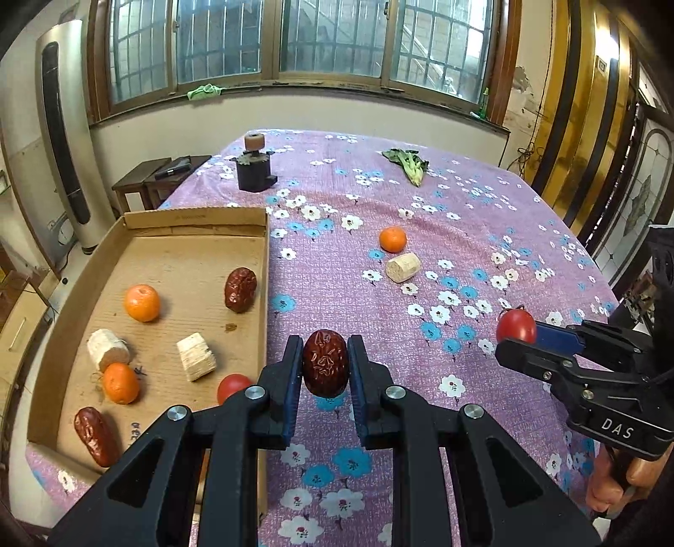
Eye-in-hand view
(1) Need the farther of pixel (x=496, y=253) and pixel (x=244, y=322) from the camera.
Solution: Pixel (x=496, y=253).
(2) Need the farther of the purple flowered cloth at (x=464, y=236) and the wrinkled red date at (x=326, y=363) from the camera.
Solution: The purple flowered cloth.
(3) Need the farther of the leafy green vegetable at (x=408, y=165) and the pale chunk at (x=402, y=266) from the camera.
Solution: The leafy green vegetable.
(4) Need the farther of pixel (x=189, y=370) and pixel (x=421, y=300) from the camera.
Solution: Pixel (x=421, y=300).
(5) Need the farther of pixel (x=416, y=277) and pixel (x=420, y=429) from the camera.
Solution: Pixel (x=416, y=277).
(6) Need the farther of the cardboard tray at (x=197, y=219) and pixel (x=331, y=117) from the camera.
Solution: Pixel (x=331, y=117).
(7) How long would a straight line from the leafy green vegetable at (x=408, y=165) to the purple flowered cloth at (x=464, y=236) be?
Solution: 0.258 meters.
(8) What's the 3D distance the cardboard tray at (x=197, y=219) to pixel (x=331, y=117)?
Solution: 1.177 meters.
